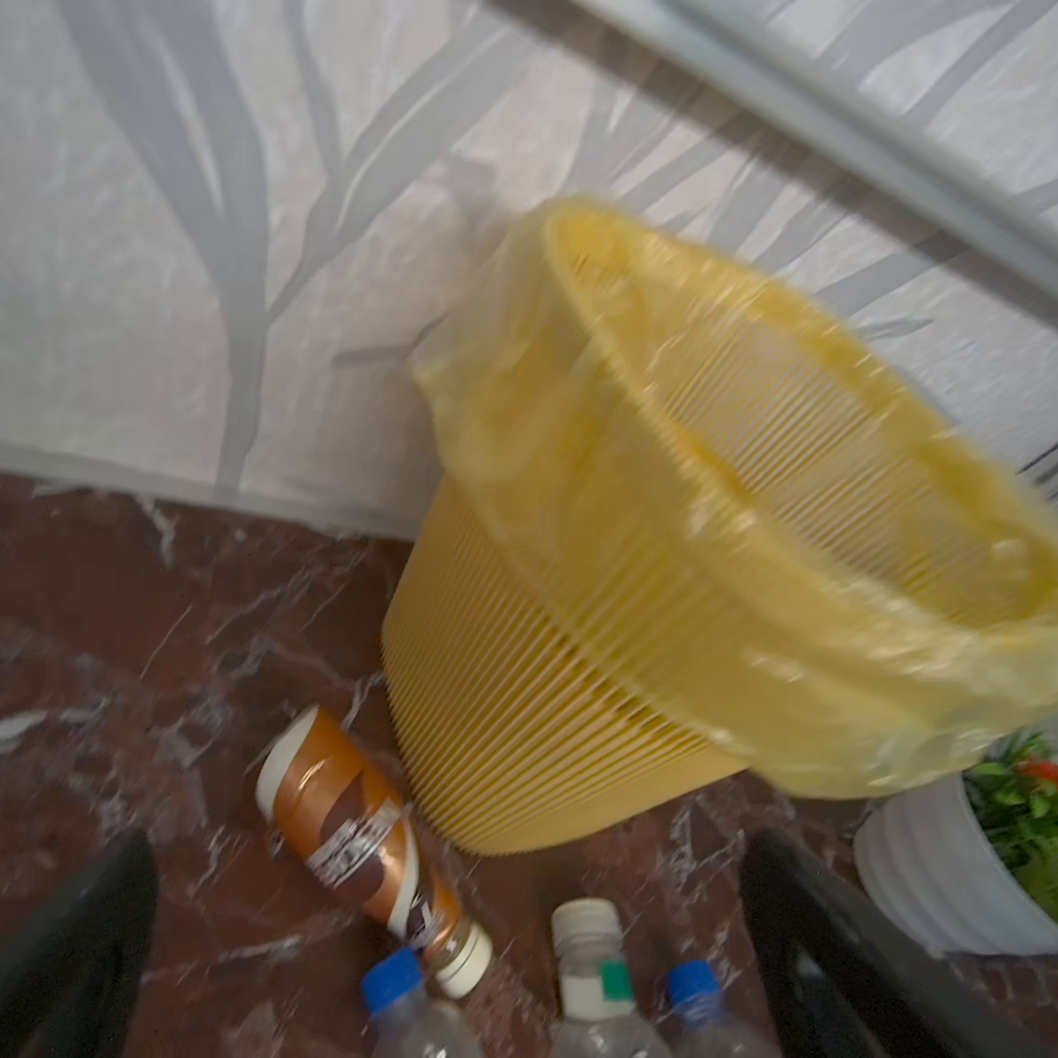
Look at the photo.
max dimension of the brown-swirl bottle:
16.6 centimeters
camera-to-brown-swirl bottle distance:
31.7 centimeters
